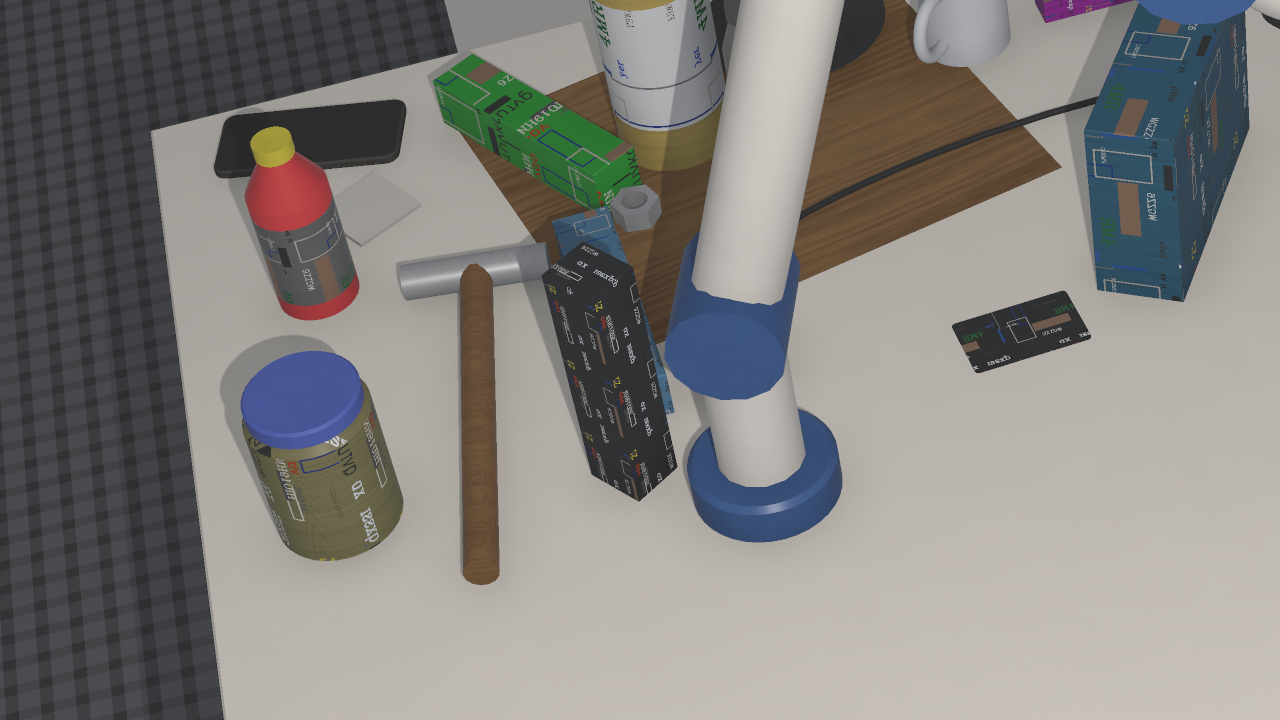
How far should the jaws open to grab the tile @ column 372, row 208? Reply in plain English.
To grasp the tile @ column 372, row 208, the gripper must open about 5 cm.
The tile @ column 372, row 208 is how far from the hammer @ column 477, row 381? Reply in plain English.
Measured in 3D, the distance from the hammer @ column 477, row 381 to the tile @ column 372, row 208 is 25 cm.
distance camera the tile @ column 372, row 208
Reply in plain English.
The tile @ column 372, row 208 has a depth from the camera of 238 cm.
